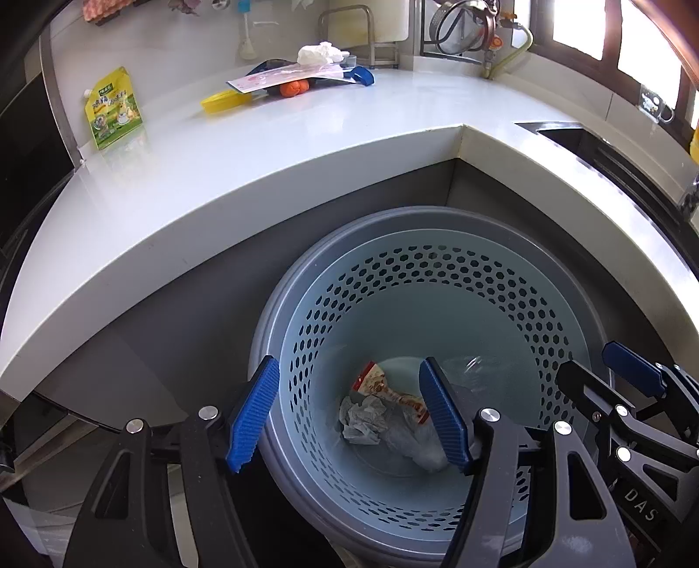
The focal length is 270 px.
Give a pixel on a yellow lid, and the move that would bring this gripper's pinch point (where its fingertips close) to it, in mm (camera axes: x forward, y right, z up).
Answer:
(222, 100), offset (123, -165, 284)

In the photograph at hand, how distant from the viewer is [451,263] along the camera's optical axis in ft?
0.83

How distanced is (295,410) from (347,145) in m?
0.18

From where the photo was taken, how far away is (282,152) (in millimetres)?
153

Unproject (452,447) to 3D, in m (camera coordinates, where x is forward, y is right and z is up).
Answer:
(0.066, 0.031, -0.046)

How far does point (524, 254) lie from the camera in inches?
7.99

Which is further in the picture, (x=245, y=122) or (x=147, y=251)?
(x=245, y=122)

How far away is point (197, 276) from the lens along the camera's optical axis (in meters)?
0.16

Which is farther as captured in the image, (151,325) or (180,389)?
(180,389)

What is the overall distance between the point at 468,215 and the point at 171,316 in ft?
0.82

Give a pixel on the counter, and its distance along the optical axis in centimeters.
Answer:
[306, 143], 16.0 centimeters

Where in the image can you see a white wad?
(321, 52)

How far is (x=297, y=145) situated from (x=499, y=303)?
243 mm

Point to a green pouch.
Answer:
(114,113)

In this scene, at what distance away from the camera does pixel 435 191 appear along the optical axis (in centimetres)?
25.8

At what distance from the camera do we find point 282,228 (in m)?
0.17

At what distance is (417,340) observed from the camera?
0.34 metres

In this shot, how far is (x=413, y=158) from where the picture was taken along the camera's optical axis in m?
0.19

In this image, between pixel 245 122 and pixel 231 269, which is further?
pixel 245 122

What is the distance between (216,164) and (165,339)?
5.32 inches

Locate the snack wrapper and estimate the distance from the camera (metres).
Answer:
(385, 389), 0.353 metres

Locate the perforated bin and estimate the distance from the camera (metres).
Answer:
(437, 279), 0.273 metres

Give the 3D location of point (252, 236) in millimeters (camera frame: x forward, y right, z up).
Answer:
(165, -63, 36)
